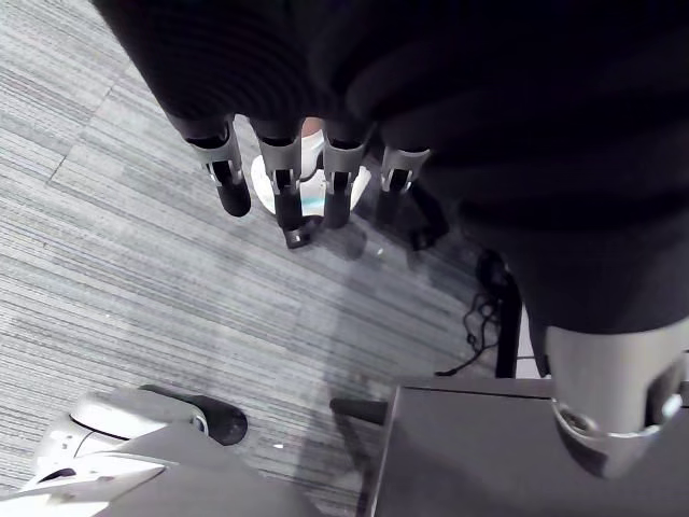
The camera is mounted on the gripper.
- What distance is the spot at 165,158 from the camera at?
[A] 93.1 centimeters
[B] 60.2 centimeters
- B
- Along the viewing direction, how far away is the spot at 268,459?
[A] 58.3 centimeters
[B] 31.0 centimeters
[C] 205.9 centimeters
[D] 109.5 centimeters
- A
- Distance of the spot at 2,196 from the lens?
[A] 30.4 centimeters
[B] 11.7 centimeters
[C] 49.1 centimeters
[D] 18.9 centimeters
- C
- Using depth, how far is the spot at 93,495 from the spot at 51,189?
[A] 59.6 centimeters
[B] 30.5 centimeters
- A
